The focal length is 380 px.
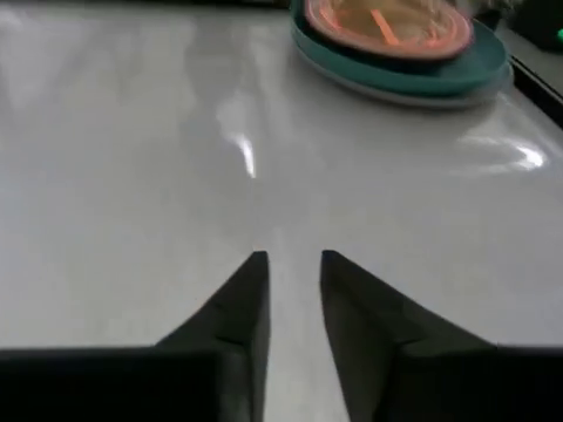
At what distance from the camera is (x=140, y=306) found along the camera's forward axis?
22.1cm

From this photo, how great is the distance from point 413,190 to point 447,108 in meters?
0.14

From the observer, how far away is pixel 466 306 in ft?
0.85

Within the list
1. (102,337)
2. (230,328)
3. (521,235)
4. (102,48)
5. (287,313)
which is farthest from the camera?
(102,48)

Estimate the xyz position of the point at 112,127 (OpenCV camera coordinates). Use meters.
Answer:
(-0.153, -0.075, 0.330)

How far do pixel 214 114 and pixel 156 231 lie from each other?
0.15 m

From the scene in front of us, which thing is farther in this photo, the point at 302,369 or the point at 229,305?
the point at 302,369

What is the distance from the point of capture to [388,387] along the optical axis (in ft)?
0.22

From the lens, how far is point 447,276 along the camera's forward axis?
276 millimetres

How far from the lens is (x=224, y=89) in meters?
0.40

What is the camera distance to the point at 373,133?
0.39m

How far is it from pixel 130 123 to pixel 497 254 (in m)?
0.32

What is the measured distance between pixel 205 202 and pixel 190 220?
0.02 meters

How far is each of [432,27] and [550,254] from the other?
11.90 inches

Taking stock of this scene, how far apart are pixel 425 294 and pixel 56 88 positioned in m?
0.38

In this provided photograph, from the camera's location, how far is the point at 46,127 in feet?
1.04

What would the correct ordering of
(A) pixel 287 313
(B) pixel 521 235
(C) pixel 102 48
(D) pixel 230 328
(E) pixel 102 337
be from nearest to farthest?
(D) pixel 230 328 < (E) pixel 102 337 < (A) pixel 287 313 < (B) pixel 521 235 < (C) pixel 102 48

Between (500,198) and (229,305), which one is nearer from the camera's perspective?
(229,305)

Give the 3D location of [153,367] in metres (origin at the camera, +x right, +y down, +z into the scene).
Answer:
(-0.012, 0.014, 0.034)

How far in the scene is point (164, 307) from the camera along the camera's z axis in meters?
0.22

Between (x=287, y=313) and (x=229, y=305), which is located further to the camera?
(x=287, y=313)

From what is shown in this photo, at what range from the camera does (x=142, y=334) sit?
21.0 centimetres

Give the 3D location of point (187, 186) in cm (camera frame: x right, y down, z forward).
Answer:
(-7.5, -1.9, 29.4)
